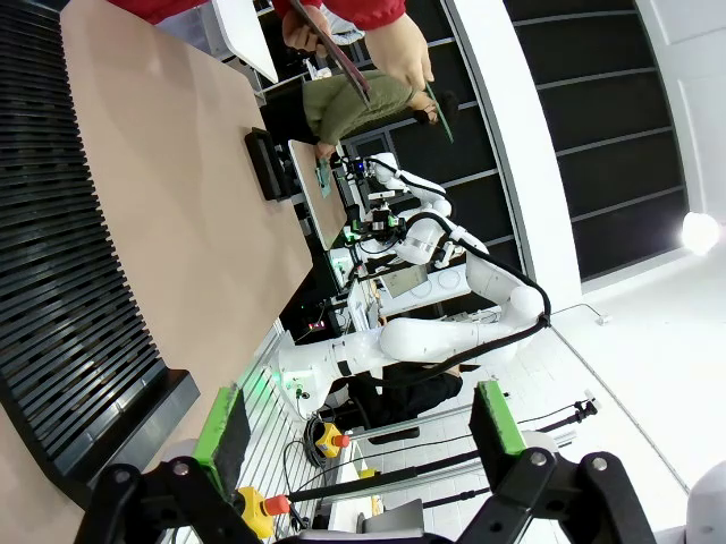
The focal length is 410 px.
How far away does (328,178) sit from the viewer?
254.1cm

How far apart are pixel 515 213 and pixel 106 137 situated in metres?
4.907

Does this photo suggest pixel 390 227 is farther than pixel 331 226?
No

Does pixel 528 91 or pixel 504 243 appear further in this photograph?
pixel 504 243

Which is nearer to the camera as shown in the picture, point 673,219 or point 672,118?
point 672,118

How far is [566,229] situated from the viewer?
183.20 inches

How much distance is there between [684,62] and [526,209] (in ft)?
9.939

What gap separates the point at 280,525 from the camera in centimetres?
75.5

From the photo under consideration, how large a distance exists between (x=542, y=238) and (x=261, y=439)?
182.35 inches

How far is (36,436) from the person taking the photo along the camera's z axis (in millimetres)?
193

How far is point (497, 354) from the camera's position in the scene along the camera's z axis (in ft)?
3.333

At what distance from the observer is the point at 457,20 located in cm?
402.3

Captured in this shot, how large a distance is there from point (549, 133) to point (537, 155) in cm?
38.3

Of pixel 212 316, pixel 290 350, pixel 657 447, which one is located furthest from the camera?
pixel 657 447

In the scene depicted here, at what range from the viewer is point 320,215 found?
2.129 meters

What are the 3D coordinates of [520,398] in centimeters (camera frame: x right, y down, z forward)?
(149.5, 114.2, 360.3)

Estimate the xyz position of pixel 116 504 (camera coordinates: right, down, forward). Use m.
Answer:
(-0.061, 0.056, 0.077)

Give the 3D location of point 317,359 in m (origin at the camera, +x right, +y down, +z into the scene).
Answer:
(-0.118, 0.211, 1.045)

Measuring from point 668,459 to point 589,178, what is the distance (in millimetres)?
3619

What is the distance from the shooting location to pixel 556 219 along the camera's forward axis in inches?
182.00

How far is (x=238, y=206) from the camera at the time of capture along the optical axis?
2.470 feet

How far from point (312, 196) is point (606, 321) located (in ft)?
12.444

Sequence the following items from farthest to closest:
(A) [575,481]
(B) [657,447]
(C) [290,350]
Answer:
(B) [657,447]
(C) [290,350]
(A) [575,481]
